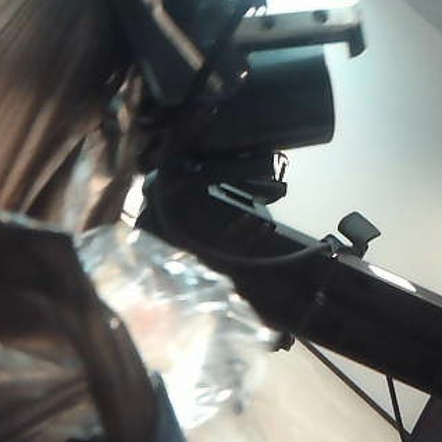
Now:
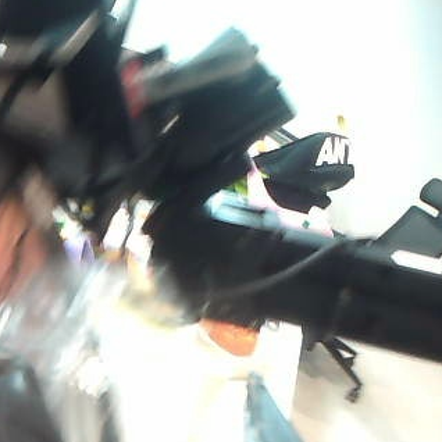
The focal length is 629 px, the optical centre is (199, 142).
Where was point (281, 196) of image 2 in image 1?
hidden
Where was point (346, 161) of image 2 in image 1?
[281, 179]
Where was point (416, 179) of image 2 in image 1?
[336, 211]
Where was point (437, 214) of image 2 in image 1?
[351, 246]
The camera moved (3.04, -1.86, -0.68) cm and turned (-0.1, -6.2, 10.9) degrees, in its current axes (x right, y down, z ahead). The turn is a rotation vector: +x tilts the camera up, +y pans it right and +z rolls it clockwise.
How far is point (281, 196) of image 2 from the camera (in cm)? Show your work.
Same point in image 1: hidden, so can't triangulate
Estimated depth: about 192.7 cm
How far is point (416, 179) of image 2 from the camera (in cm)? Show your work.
Same point in image 1: (336, 211)
Lens distortion: small
Corrected for the turn = (336, 211) rotated by (0.1, 6.2, -10.9) degrees = (420, 177)
Shift in x = 420 - 416 = 4 px, too small to triangulate
Estimated depth: about 445.7 cm
